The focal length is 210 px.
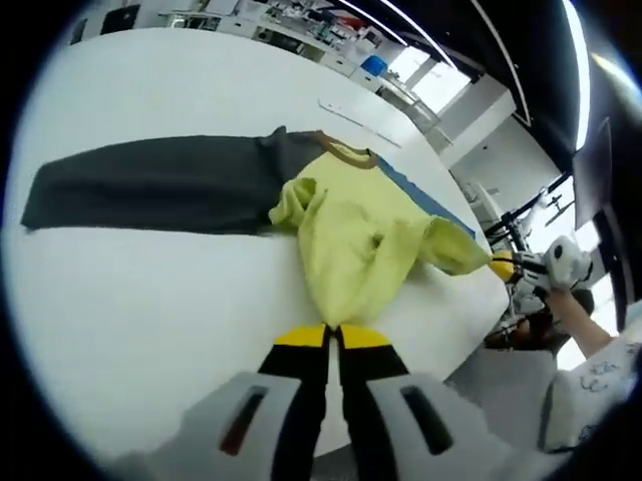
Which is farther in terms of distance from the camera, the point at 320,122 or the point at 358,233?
the point at 320,122

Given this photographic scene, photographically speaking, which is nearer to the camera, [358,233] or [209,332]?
[209,332]

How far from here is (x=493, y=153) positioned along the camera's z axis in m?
3.655

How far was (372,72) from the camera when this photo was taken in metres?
2.021

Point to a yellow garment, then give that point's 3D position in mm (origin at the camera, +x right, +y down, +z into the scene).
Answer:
(351, 235), at (18, 0, 179)

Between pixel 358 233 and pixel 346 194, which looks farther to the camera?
pixel 346 194

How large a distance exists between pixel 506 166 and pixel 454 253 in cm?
527.6

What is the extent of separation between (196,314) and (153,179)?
0.136m

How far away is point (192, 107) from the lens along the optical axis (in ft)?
0.727

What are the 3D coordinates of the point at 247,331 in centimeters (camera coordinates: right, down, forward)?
(-6.4, 7.3, 14.2)

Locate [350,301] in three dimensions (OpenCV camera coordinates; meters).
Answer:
(0.014, 0.044, 0.137)

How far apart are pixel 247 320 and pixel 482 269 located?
2.037ft

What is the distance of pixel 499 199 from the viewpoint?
364.0cm

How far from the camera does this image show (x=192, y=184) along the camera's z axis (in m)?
0.173

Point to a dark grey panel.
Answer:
(150, 185)

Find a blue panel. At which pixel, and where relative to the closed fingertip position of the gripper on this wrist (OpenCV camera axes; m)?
(426,198), offset (0.236, -0.140, 0.345)

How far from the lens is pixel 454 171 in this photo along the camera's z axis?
4.547 meters

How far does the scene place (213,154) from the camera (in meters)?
0.204

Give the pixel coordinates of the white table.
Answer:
(140, 321)

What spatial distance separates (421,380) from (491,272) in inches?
28.02

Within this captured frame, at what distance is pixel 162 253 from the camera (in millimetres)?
131
